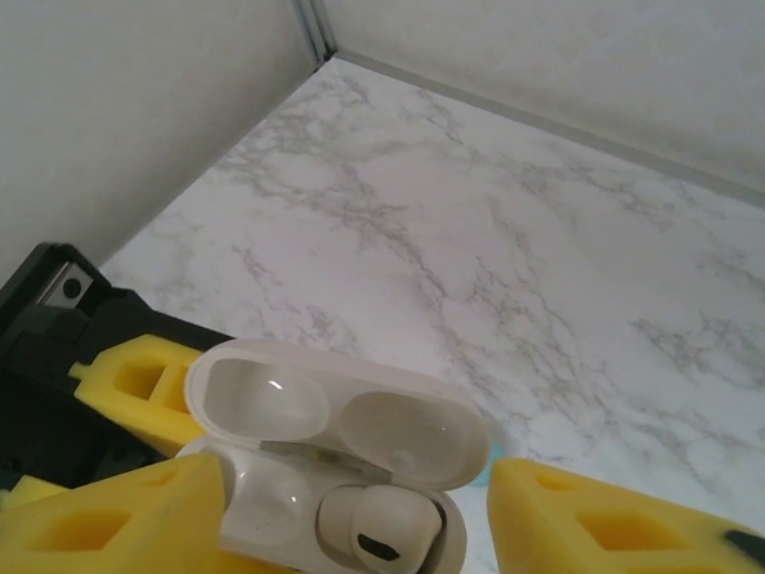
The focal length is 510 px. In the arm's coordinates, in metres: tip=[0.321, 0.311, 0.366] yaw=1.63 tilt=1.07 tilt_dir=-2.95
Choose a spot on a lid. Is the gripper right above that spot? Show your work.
Lid: pixel (327, 416)
Going straight down, the gripper lands at: (362, 473)
Gap right in the picture ~ -0.004 m
Gap up in the picture ~ 0.009 m
Picture right, in the arm's axes = (cos(yaw), sin(yaw)) = (cos(1.63), sin(1.63)) = (-0.059, 0.998)
Picture up, in the arm's axes = (-sin(yaw), cos(yaw)) = (-0.998, -0.059)
Move = gap right * picture right + gap up * picture up = -0.004 * (-0.059, 0.998) + 0.009 * (-0.998, -0.059) = (-0.009, -0.005) m
Target = tip + move = (0.321, 0.311) + (-0.009, -0.005) = (0.312, 0.306) m
Length of the move = sqrt((-0.009)**2 + (-0.005)**2) = 0.010 m
Lined up (within 0.02 m)? 0.010 < 0.02, so yes
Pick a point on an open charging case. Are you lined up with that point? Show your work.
Open charging case: pixel (263, 514)
Going straight down, the gripper lands at: (362, 473)
Gap right in the picture ~ -0.019 m
Gap up in the picture ~ -0.007 m
Picture right, in the arm's axes = (cos(yaw), sin(yaw)) = (cos(1.63), sin(1.63)) = (-0.059, 0.998)
Picture up, in the arm's axes = (-sin(yaw), cos(yaw)) = (-0.998, -0.059)
Move = gap right * picture right + gap up * picture up = -0.019 * (-0.059, 0.998) + (-0.007) * (-0.998, -0.059) = (0.008, -0.019) m
Target = tip + move = (0.321, 0.311) + (0.008, -0.019) = (0.329, 0.292) m
Length of the move = sqrt(0.008**2 + (-0.019)**2) = 0.021 m
Lined up (within 0.02 m)? 0.021 >= 0.02, so no
